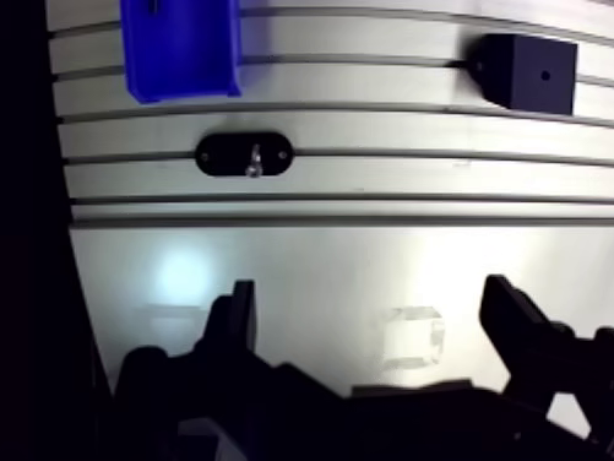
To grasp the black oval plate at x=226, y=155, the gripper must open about 1.8 inches.
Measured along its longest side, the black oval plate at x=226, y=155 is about 4.2 inches.
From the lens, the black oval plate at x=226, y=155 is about 19.0 inches away.
